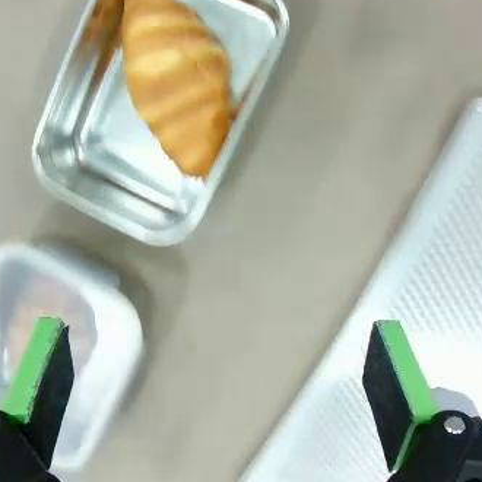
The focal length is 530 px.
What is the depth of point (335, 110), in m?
0.370
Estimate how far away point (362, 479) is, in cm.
42.2
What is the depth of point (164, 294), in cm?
42.0
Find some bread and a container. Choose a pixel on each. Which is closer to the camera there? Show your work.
Bread: at (177, 67), depth: about 33.5 cm
Container: at (98, 158), depth: about 40.5 cm
Compare the depths: 33.5 < 40.5
Answer: bread
